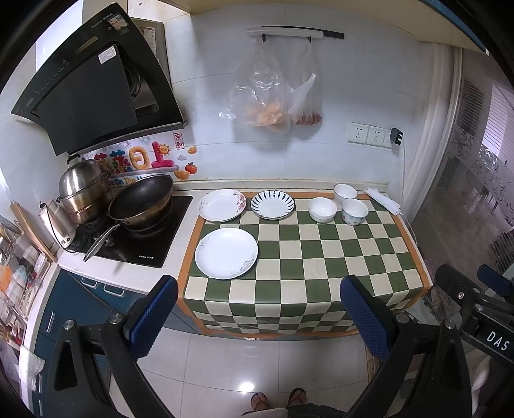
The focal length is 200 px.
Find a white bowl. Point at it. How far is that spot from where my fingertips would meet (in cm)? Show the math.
Where the fingertips would meet: at (258, 269), depth ≈ 13.1 cm
White bowl: at (322, 208), depth ≈ 74.5 cm
Forward = object depth - fingertip depth = 74.5 - 13.1 = 61.4 cm
Right of the fingertips ≈ 24.7 cm
Down from the fingertips ≈ -7.3 cm
Distance = sqrt(forward^2 + right^2 + down^2) = sqrt(61.4^2 + 24.7^2 + (-7.3)^2) = 66.6 cm
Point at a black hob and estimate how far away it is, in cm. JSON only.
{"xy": [143, 249], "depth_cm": 66.4}
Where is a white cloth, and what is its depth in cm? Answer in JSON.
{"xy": [384, 201], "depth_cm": 78.5}
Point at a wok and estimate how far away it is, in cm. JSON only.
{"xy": [136, 208], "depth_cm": 75.0}
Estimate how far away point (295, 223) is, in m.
0.742
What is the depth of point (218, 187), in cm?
92.1
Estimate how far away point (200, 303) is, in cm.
53.6
